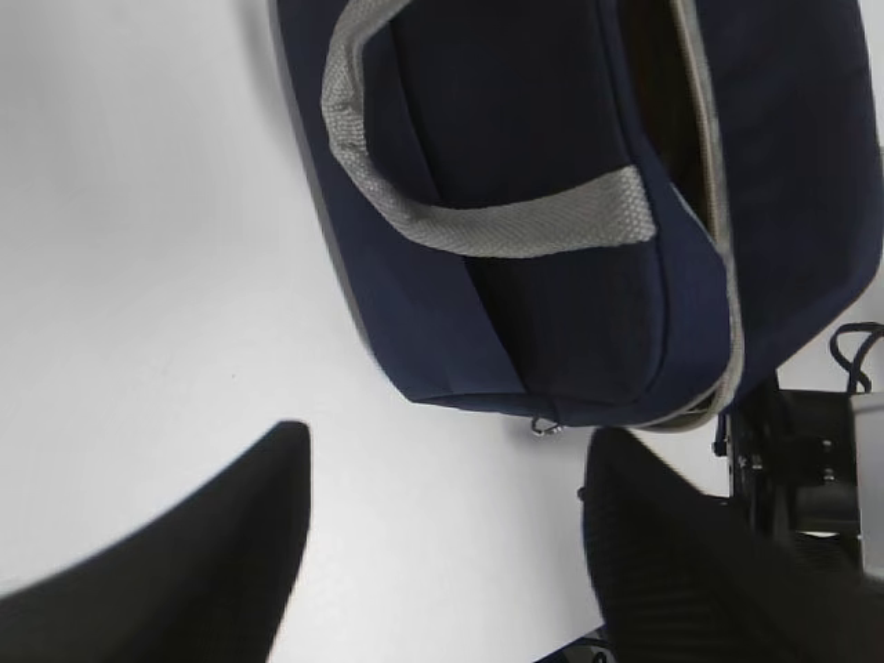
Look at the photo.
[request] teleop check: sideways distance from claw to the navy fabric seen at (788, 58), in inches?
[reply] Measured left/right from the fingertips, the navy fabric seen at (788, 58) sits 4 inches right.
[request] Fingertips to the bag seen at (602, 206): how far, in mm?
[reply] Right now, the bag seen at (602, 206) is 78 millimeters from the gripper tips.
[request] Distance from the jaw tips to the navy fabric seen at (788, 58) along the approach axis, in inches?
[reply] Ignoring sideways offset, the navy fabric seen at (788, 58) is ahead of the fingertips along the gripper's pointing direction by 5 inches.
